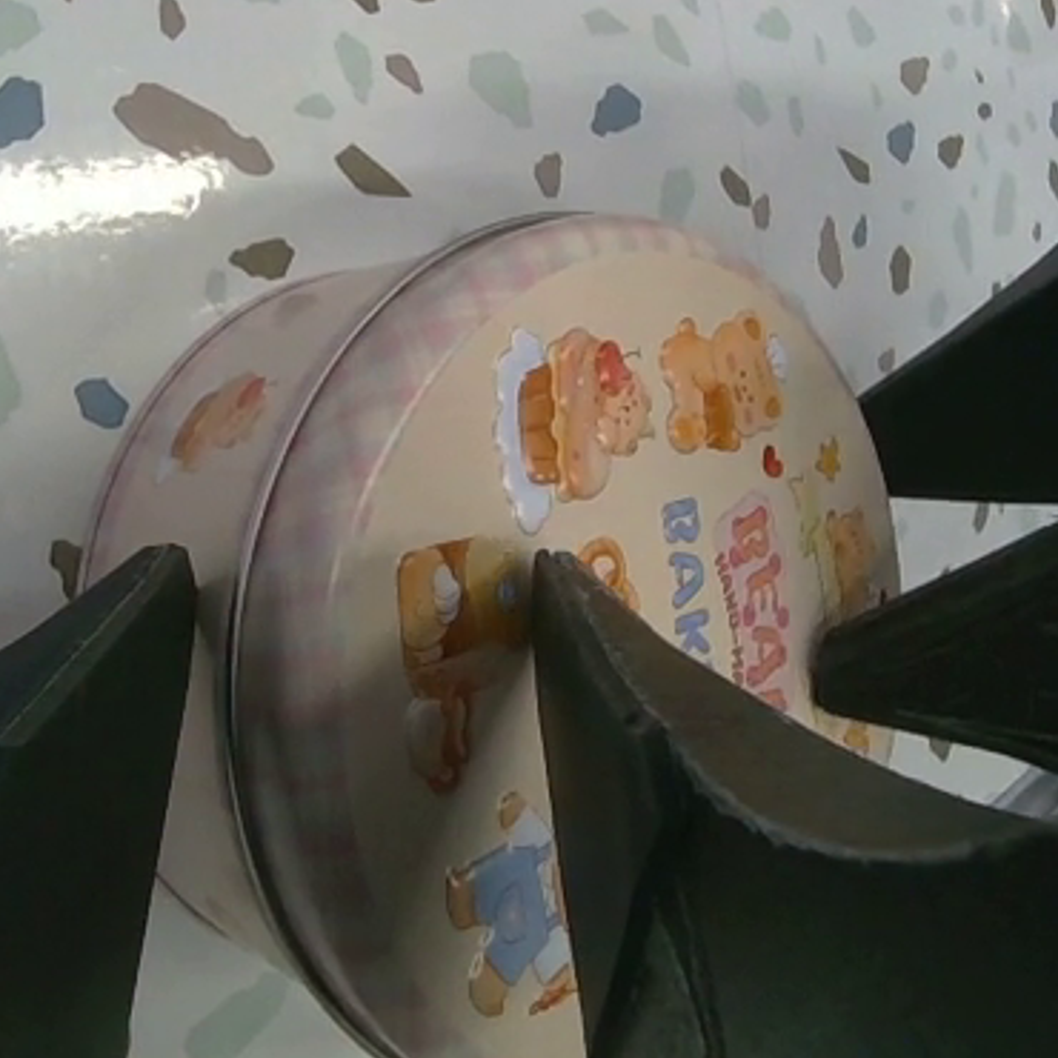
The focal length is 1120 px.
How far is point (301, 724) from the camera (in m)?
0.13
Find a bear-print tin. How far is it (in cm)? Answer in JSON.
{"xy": [581, 381], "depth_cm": 15.8}
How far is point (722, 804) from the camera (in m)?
0.07
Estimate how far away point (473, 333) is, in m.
0.15
